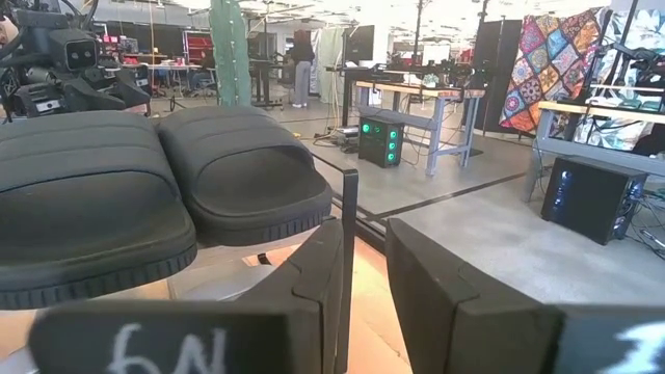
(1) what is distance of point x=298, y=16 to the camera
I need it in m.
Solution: 3.798 metres
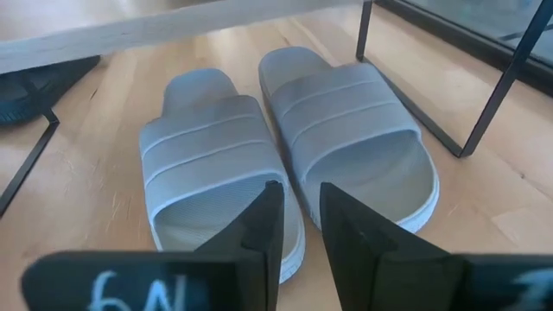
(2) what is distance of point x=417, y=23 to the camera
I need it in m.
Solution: 0.418 metres
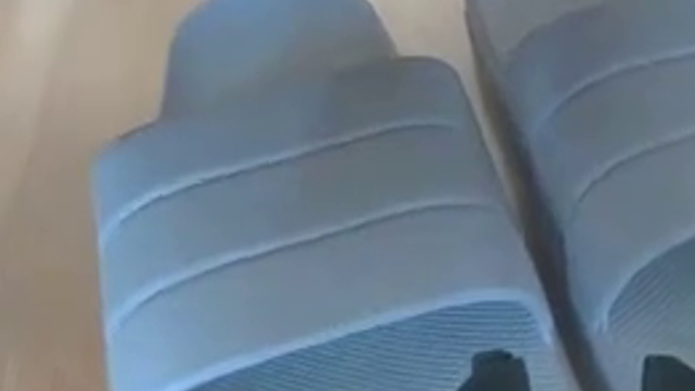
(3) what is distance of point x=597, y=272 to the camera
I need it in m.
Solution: 0.181 metres
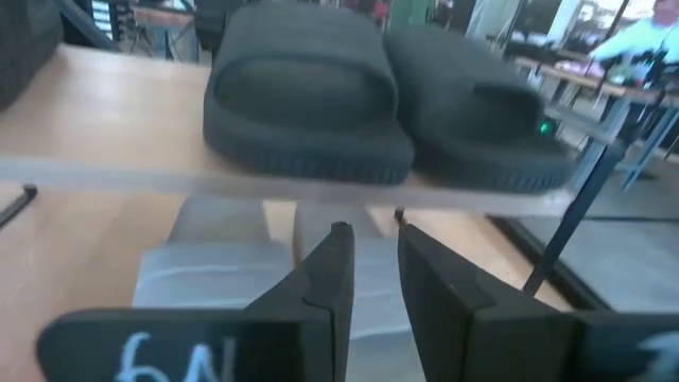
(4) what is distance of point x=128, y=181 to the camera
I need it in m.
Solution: 0.135 metres
